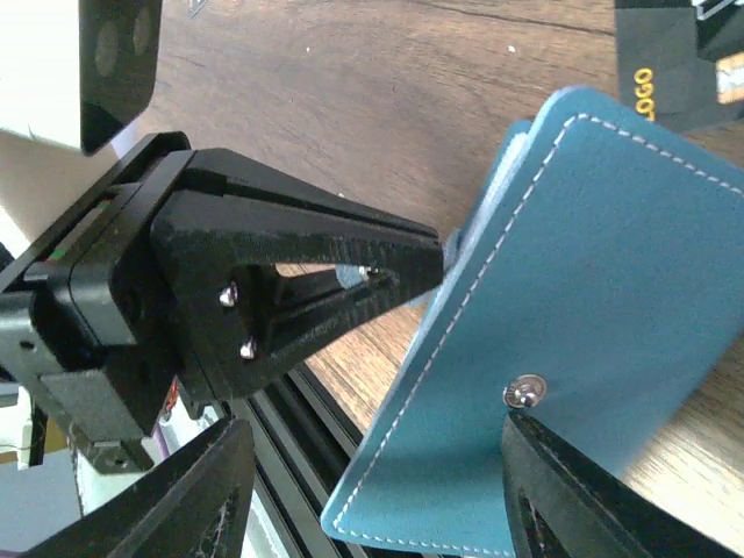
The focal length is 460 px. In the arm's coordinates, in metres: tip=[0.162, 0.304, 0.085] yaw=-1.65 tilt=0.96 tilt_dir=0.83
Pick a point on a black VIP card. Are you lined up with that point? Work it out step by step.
Black VIP card: pixel (680, 47)
Spot straight below the gripper: (381, 441)
Gap right in the image ≈ 0.041 m
Gap up in the image ≈ 0.097 m
Image right, in the arm's axes = (cos(yaw), sin(yaw)) = (cos(-1.65), sin(-1.65)) = (-0.079, -0.997)
Image up, in the arm's axes = (-sin(yaw), cos(yaw)) = (0.997, -0.079)
Move = gap right · image right + gap up · image up = 0.041 · (-0.079, -0.997) + 0.097 · (0.997, -0.079) = (0.093, -0.049) m
New position = tip + move = (0.162, 0.304) + (0.093, -0.049) = (0.255, 0.255) m
Length of the move = √(0.093² + (-0.049)²) = 0.105 m
Lined up (within 0.02 m)? 0.105 ≥ 0.02, so no
